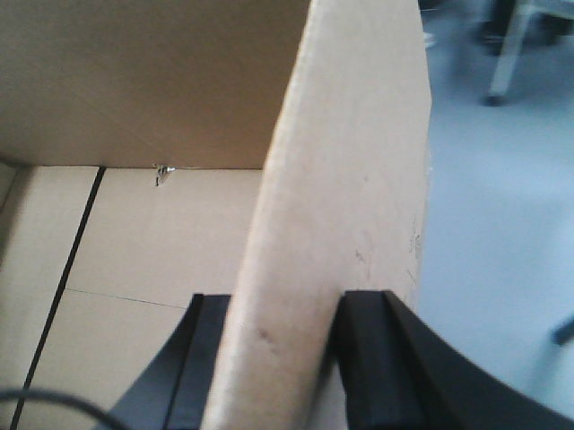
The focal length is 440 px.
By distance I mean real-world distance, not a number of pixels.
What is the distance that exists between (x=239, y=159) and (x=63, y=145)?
15.2 cm

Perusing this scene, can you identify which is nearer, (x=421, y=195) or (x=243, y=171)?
(x=421, y=195)

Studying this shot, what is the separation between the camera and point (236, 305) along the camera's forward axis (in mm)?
84

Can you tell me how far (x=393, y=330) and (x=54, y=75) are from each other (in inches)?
10.54

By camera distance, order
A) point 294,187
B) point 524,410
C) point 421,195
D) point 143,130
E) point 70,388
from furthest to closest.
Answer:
point 70,388, point 143,130, point 421,195, point 294,187, point 524,410

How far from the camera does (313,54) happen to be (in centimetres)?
11.0

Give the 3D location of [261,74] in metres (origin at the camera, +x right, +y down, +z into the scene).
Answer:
(-0.014, -0.070, 0.249)

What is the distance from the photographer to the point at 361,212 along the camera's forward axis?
14.1 centimetres

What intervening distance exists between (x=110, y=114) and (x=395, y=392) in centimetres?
29.0

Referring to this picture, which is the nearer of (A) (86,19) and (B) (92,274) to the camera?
(A) (86,19)

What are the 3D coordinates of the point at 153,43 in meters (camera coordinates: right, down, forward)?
(-0.071, -0.084, 0.241)

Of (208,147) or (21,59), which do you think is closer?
(21,59)

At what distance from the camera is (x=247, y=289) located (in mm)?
86

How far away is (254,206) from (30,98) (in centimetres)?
17.9

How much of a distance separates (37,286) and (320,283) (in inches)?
15.23

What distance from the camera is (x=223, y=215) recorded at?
14.67 inches

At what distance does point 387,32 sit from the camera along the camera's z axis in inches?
6.32

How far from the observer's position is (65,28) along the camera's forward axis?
0.769 feet

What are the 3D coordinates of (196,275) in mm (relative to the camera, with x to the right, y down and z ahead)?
(-70, 60, 352)

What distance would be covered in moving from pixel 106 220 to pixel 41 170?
0.321ft

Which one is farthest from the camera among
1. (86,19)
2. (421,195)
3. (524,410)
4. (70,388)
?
(70,388)

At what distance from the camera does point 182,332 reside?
0.305 feet

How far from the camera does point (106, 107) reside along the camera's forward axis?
307 mm
